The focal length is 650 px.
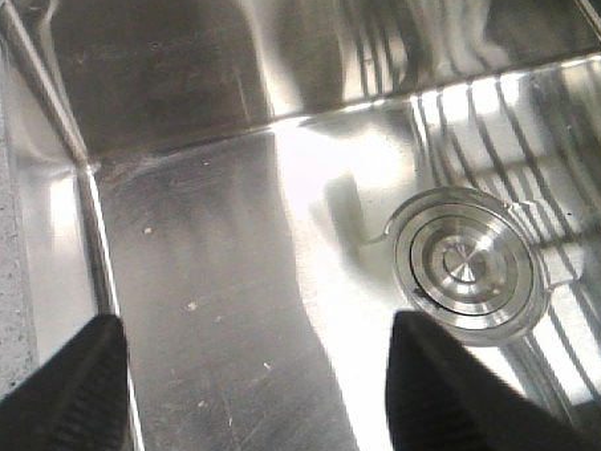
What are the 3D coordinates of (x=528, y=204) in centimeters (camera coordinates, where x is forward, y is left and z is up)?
(56.5, -19.1, 1.8)

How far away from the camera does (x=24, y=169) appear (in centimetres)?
32.6

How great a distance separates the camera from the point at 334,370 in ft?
1.578

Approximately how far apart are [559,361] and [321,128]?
26.0 cm

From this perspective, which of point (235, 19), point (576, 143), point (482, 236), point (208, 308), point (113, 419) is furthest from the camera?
point (576, 143)

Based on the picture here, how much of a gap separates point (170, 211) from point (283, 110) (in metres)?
0.131

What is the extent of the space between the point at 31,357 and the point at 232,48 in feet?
0.895

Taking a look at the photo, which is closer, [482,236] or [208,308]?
[208,308]

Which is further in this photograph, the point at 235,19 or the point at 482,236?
the point at 482,236

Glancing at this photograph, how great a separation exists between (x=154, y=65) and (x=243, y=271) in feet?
0.548

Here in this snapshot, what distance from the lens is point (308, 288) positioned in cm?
50.4

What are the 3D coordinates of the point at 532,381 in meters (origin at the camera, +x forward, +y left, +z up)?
(0.505, -0.170, -0.115)

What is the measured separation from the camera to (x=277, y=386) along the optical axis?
18.51 inches

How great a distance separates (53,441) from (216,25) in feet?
1.295

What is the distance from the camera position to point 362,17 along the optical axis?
48.2 centimetres

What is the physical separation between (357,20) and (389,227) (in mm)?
166

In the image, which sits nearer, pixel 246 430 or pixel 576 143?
pixel 246 430

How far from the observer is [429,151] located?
572mm

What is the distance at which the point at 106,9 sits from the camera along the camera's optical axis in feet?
1.274

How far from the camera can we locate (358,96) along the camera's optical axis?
575mm

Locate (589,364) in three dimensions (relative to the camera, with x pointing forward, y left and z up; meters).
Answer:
(0.516, -0.216, -0.104)

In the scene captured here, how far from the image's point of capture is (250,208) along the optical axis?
0.525 m

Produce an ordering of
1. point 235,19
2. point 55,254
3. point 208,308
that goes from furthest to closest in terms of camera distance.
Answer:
point 208,308, point 235,19, point 55,254
